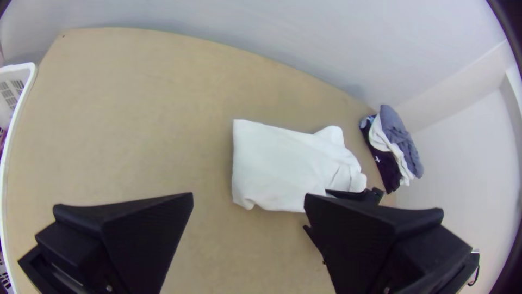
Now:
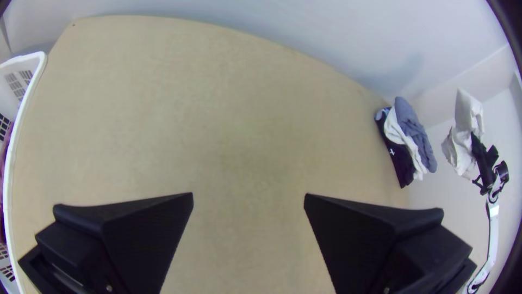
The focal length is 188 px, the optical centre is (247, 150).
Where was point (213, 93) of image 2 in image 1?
[201, 102]
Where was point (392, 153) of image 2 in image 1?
[378, 160]
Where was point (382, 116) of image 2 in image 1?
[367, 124]
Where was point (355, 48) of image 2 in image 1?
[341, 58]
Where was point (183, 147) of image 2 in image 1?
[172, 154]
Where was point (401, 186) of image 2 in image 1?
[387, 192]
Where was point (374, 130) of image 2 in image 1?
[359, 138]
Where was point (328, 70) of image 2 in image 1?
[314, 80]
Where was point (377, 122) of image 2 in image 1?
[361, 130]
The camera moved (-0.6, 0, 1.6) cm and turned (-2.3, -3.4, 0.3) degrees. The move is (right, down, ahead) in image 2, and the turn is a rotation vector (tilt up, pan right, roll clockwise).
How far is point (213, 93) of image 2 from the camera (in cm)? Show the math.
Match in image 1: (201, 102)
Lens distortion: small
Corrected for the turn = (201, 102) rotated by (2.3, 3.4, -0.3) degrees = (212, 95)
Parallax in y = 95 - 93 = 2 px, too small to triangulate
Depth ~ 31.6 cm
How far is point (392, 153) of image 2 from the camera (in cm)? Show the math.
Match in image 1: (378, 160)
Lens distortion: too large to triangulate
Depth ~ 52.2 cm
